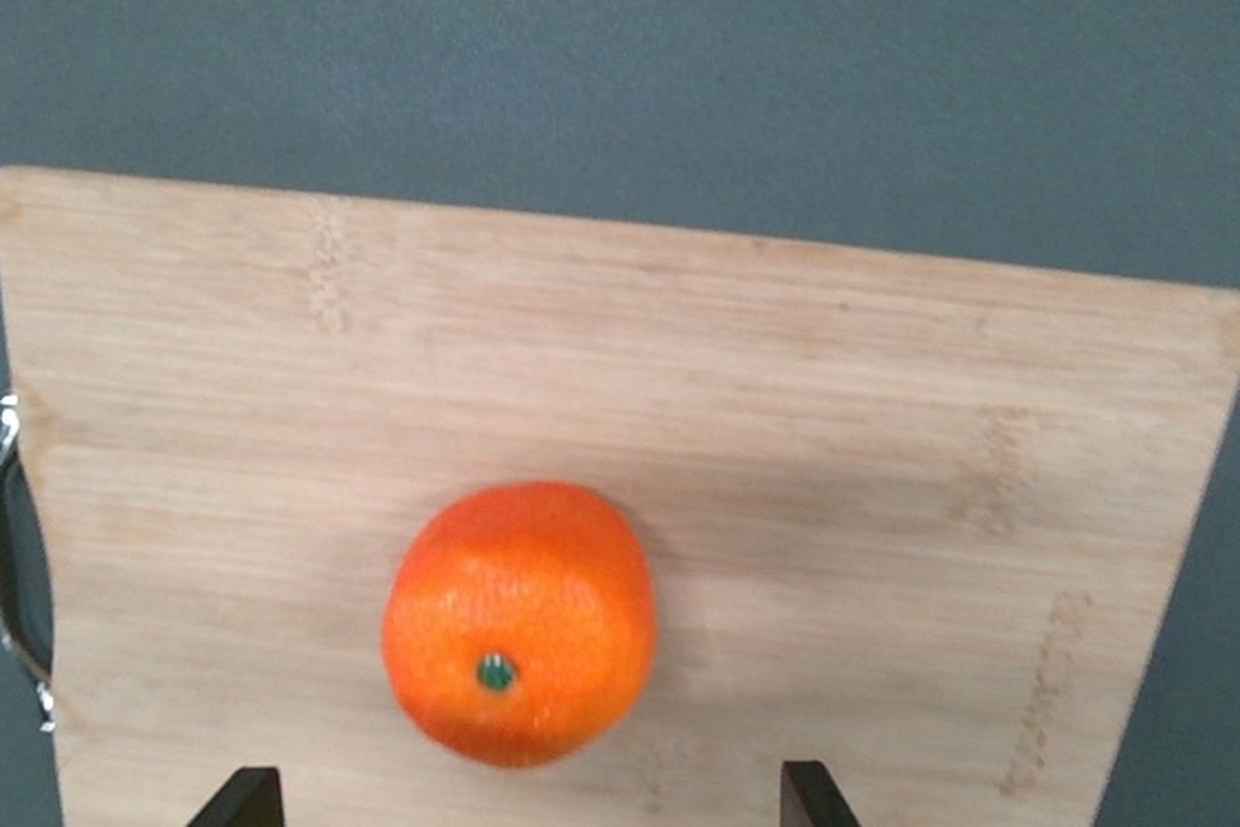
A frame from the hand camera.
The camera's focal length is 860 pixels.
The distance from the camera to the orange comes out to 0.193 metres.
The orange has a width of 0.066 metres.
